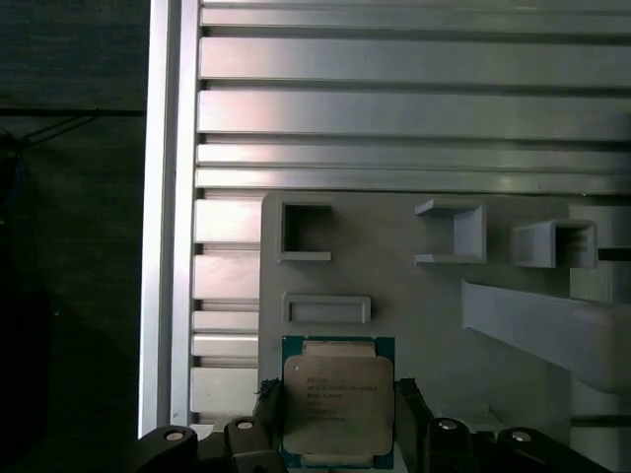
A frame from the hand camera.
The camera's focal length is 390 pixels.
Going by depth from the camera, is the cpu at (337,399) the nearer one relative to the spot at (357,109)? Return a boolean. True
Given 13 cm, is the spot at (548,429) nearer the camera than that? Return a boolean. False
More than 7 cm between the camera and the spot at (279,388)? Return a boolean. True
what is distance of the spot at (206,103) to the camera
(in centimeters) 28.2
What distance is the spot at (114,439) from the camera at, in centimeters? 108.4
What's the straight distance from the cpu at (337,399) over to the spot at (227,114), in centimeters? 21.4
